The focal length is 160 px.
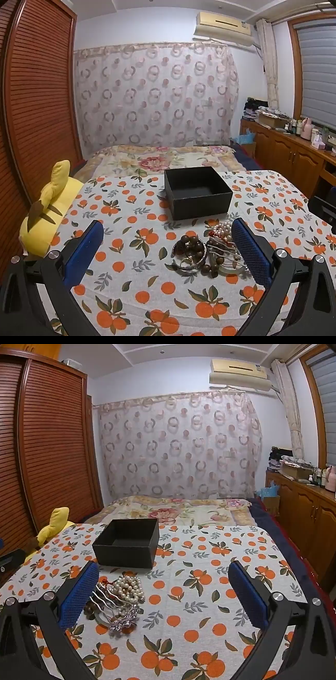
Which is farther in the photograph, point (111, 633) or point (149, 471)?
point (149, 471)

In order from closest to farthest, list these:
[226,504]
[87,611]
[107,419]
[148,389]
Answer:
[87,611]
[226,504]
[148,389]
[107,419]

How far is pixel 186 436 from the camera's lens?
1984 millimetres

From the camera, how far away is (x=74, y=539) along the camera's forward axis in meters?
0.44

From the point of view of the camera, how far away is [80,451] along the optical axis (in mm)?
1163

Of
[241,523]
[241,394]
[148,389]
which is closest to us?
[241,523]

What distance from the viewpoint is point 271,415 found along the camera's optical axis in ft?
5.33

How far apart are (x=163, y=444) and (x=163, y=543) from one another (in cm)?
194.9

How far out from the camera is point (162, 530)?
468 mm

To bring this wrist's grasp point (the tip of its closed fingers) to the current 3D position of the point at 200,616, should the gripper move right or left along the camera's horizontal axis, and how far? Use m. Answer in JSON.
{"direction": "right", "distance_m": 0.054}

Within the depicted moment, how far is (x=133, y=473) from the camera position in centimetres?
226.8

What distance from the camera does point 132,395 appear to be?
6.052 ft

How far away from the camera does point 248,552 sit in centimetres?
33.7

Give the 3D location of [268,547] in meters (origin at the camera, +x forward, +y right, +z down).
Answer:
(0.338, 0.257, 0.088)

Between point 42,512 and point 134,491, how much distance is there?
5.385 feet

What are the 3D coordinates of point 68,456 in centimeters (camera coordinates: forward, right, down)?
(101.7, -77.9, -45.0)

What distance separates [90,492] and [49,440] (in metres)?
0.66

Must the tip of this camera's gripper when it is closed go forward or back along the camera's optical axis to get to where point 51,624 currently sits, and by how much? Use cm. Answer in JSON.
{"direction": "back", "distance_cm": 8.9}

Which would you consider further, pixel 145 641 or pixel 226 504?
pixel 226 504

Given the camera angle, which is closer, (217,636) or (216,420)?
(217,636)

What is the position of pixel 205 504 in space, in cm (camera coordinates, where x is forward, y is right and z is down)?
(144.6, 35.2, -7.4)

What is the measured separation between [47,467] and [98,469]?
1.45 m

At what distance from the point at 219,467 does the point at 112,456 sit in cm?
157.6

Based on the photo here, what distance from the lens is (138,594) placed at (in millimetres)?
240

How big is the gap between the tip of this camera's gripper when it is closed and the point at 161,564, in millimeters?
214

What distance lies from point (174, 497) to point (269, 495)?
1.33m

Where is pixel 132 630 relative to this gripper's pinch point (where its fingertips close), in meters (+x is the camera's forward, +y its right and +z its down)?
(0.057, -0.050, 0.135)
